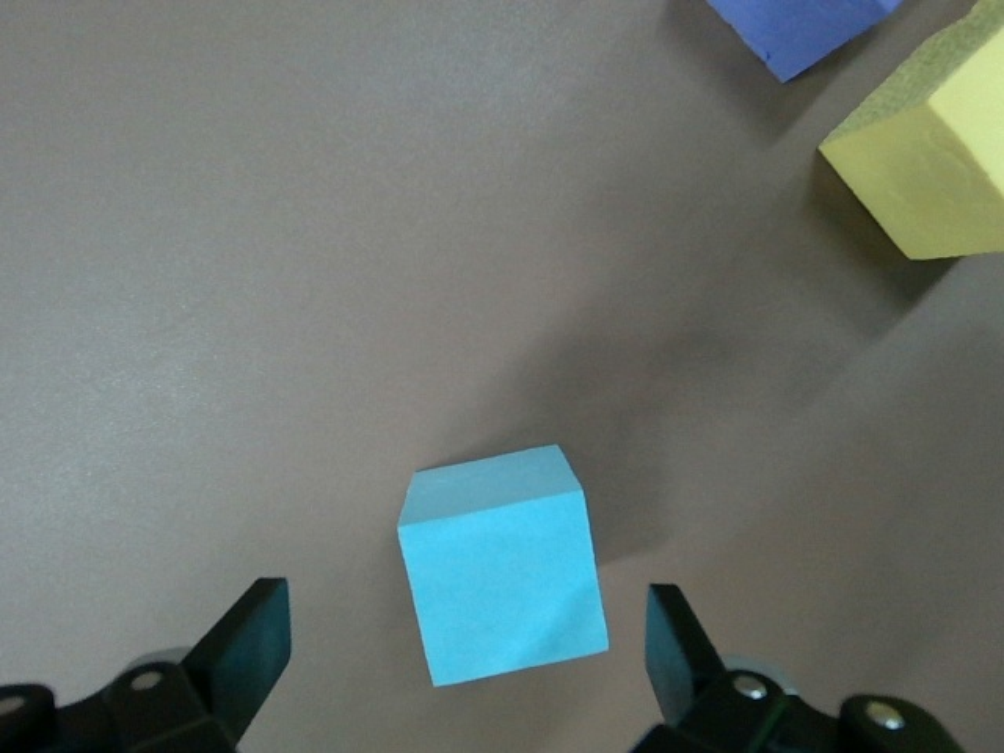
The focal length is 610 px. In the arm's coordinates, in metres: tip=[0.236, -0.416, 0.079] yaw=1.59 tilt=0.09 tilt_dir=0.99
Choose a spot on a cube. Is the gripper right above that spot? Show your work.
Cube: at (918, 152)
Spot straight below the gripper: (467, 562)
Gap right in the image ~ 0.157 m
Gap up in the image ~ 0.130 m
Image right, in the arm's axes = (cos(yaw), sin(yaw)) = (cos(1.59), sin(1.59)) = (-0.019, 1.000)
Image up, in the arm's axes = (-sin(yaw), cos(yaw)) = (-1.000, -0.019)
Move = gap right * image right + gap up * image up = 0.157 * (-0.019, 1.000) + 0.130 * (-1.000, -0.019) = (-0.133, 0.155) m
Goal = tip + move = (0.236, -0.416) + (-0.133, 0.155) = (0.103, -0.261) m
Distance to move = sqrt((-0.133)**2 + 0.155**2) = 0.204 m
Lined up (within 0.02 m)? 0.204 >= 0.02, so no
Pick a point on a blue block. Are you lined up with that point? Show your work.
Blue block: at (493, 532)
Spot straight below the gripper: (467, 562)
Gap right in the image ~ 0.008 m
Gap up in the image ~ 0.009 m
Image right, in the arm's axes = (cos(yaw), sin(yaw)) = (cos(1.59), sin(1.59)) = (-0.019, 1.000)
Image up, in the arm's axes = (-sin(yaw), cos(yaw)) = (-1.000, -0.019)
Move = gap right * image right + gap up * image up = 0.008 * (-0.019, 1.000) + 0.009 * (-1.000, -0.019) = (-0.009, 0.008) m
Goal = tip + move = (0.236, -0.416) + (-0.009, 0.008) = (0.227, -0.408) m
Distance to move = sqrt((-0.009)**2 + 0.008**2) = 0.012 m
Lined up (within 0.02 m)? 0.012 < 0.02, so yes
